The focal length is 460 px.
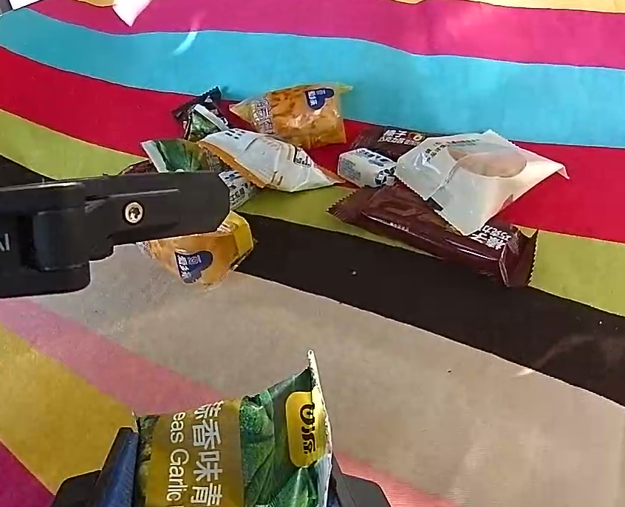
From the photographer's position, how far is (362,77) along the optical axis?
0.309 m

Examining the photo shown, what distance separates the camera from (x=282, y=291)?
198mm

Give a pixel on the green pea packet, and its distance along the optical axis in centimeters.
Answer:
[233,488], 8.8 centimeters

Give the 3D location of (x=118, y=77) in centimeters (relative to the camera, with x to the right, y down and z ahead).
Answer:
(-17.0, -17.2, 37.6)

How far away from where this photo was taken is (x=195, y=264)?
0.202 metres

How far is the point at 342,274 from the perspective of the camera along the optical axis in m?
0.202

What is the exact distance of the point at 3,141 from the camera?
337 millimetres

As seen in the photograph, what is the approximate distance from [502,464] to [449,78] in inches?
9.71

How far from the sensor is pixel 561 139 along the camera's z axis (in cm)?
24.0

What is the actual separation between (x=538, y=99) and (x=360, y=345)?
0.204 m

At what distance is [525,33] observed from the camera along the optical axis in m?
0.256

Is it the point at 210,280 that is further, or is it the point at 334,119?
the point at 334,119

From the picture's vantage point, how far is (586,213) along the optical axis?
20.6cm

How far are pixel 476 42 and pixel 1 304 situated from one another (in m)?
0.346

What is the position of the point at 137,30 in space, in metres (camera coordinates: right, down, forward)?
(-0.158, -0.228, 0.390)

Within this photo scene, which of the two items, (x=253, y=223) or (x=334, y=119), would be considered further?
(x=334, y=119)

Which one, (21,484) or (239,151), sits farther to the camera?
(239,151)

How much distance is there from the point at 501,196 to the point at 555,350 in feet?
0.249
